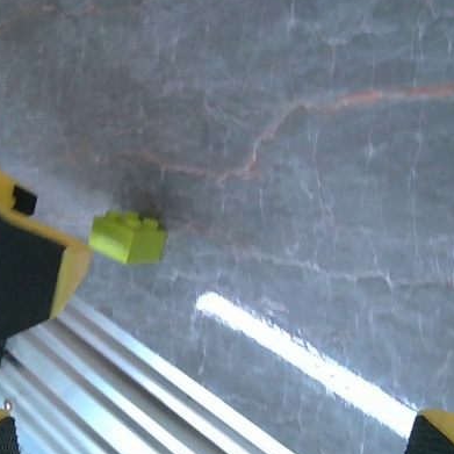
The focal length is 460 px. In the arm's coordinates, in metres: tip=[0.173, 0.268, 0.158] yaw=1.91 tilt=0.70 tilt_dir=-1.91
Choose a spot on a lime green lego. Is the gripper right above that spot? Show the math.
Lime green lego: at (129, 239)
Going straight down, the gripper lands at: (378, 324)
Gap right in the image ≈ -0.125 m
Gap up in the image ≈ 0.040 m
Image right, in the arm's axes = (cos(yaw), sin(yaw)) = (cos(1.91), sin(1.91)) = (-0.333, 0.943)
Image up, in the arm's axes = (-sin(yaw), cos(yaw)) = (-0.943, -0.333)
Move = gap right × image right + gap up × image up = -0.125 × (-0.333, 0.943) + 0.040 × (-0.943, -0.333) = (0.004, -0.131) m
New position = tip + move = (0.173, 0.268) + (0.004, -0.131) = (0.177, 0.137) m
Distance to move = √(0.004² + (-0.131)²) = 0.131 m
Lined up (within 0.02 m)? 0.131 ≥ 0.02, so no
